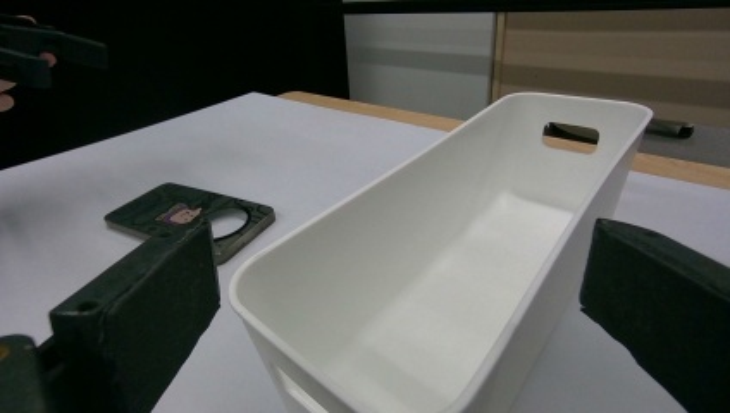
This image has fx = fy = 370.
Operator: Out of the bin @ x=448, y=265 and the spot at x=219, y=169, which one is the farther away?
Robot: The spot at x=219, y=169 is farther.
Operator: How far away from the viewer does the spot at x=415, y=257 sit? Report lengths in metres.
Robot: Roughly 0.25 metres from the viewpoint.
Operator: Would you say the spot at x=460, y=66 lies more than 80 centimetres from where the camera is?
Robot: yes
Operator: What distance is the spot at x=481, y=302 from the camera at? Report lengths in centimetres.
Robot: I'd estimate 24 centimetres.
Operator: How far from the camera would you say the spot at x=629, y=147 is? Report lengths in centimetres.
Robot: It's 21 centimetres away.
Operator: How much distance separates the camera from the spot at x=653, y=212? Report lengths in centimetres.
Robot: The camera is 30 centimetres from the spot at x=653, y=212.
